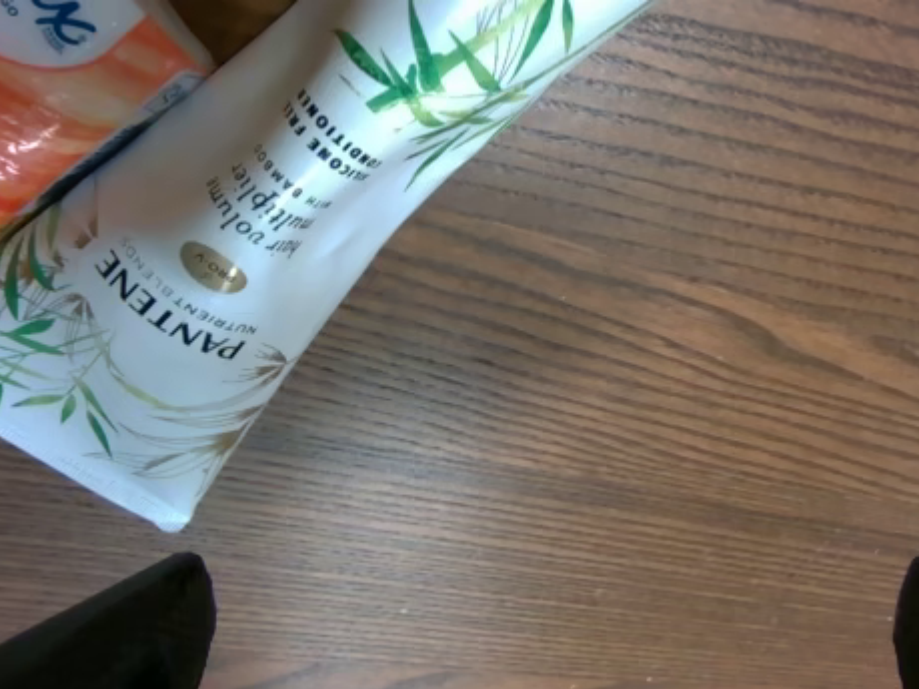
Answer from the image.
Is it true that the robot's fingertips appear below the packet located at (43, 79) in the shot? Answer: yes
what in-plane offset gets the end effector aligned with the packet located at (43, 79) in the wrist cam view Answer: left by 89 mm; up by 67 mm
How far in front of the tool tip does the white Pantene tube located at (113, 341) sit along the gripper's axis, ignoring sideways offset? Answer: 49 mm
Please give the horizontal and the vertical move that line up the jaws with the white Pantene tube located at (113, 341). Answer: left by 87 mm; up by 18 mm
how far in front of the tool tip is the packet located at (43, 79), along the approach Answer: 54 mm
